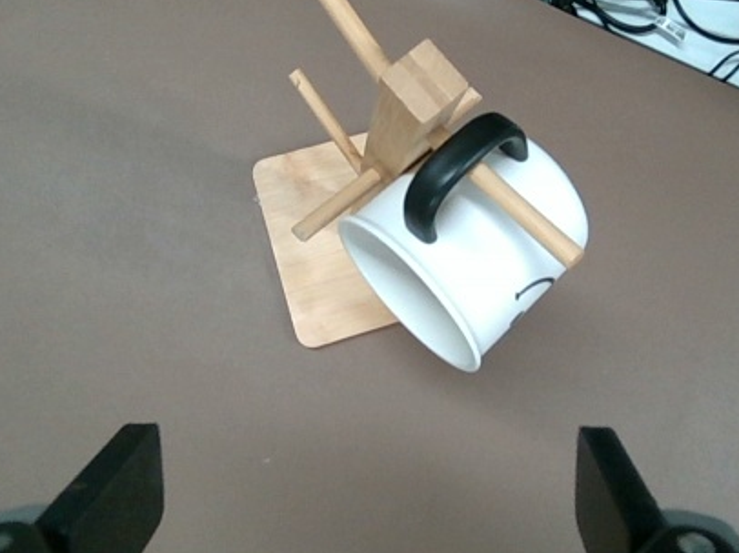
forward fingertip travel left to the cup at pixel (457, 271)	0.137 m
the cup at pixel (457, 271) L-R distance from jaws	0.029 m to the right
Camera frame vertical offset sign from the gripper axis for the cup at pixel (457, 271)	up
